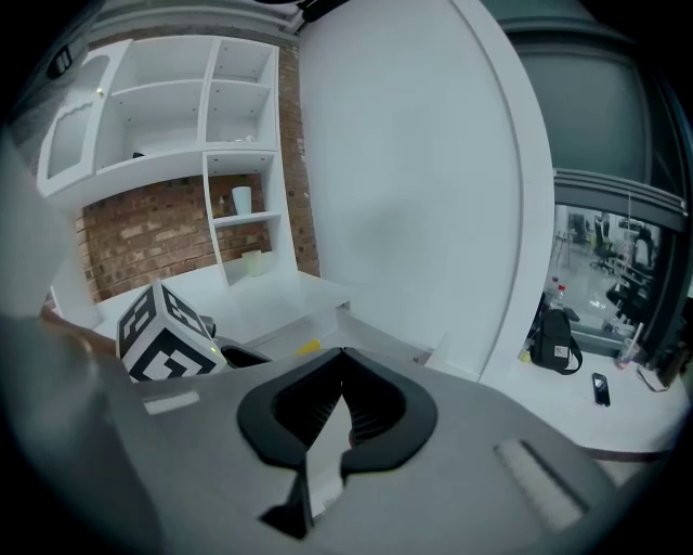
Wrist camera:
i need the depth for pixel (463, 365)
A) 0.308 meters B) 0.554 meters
B
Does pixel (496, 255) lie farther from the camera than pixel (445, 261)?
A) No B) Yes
A
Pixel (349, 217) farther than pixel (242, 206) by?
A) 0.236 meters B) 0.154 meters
A
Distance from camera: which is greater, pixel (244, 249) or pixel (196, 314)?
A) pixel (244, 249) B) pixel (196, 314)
A
